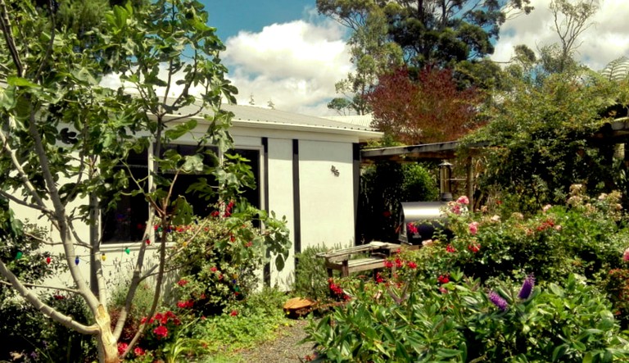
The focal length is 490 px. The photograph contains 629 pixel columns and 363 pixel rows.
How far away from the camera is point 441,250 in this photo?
5.29m

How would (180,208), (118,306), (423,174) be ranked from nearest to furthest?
(180,208)
(118,306)
(423,174)

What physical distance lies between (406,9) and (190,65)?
28.3 meters

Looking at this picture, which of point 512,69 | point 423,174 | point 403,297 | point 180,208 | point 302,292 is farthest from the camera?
point 512,69

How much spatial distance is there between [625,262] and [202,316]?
4.90m

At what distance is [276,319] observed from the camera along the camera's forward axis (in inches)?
267

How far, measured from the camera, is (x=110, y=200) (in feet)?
11.2

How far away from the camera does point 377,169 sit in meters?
12.2

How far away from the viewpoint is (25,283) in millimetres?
4711

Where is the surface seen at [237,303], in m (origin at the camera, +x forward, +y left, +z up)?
(6.67, 1.04, -1.65)

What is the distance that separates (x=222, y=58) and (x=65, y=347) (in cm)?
346

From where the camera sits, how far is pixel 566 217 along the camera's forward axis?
520 centimetres

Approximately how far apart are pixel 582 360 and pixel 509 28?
32823 millimetres

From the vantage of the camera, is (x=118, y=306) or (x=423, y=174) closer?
(x=118, y=306)

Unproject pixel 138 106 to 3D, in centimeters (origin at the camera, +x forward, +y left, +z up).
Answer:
(329, 118, 50)

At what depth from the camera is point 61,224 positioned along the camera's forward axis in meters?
3.21

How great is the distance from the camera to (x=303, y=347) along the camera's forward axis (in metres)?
5.81

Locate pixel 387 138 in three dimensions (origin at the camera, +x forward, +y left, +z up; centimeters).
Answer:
(1534, -228, 135)

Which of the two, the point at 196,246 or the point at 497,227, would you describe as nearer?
the point at 497,227

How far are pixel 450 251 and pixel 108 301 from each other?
430cm

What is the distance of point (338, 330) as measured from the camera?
2268 mm

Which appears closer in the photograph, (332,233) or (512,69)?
(332,233)

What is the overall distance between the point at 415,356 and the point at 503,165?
6.49 m
